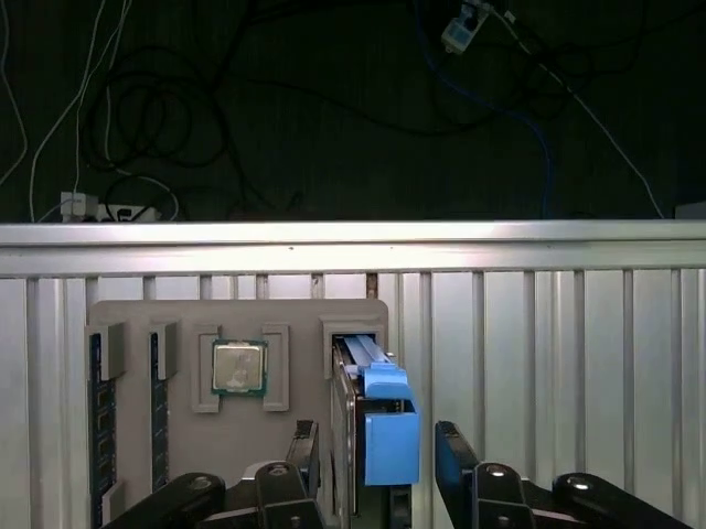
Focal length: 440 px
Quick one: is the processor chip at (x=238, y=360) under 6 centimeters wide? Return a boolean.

true

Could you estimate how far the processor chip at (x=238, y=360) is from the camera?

Roughly 28.7 centimeters.

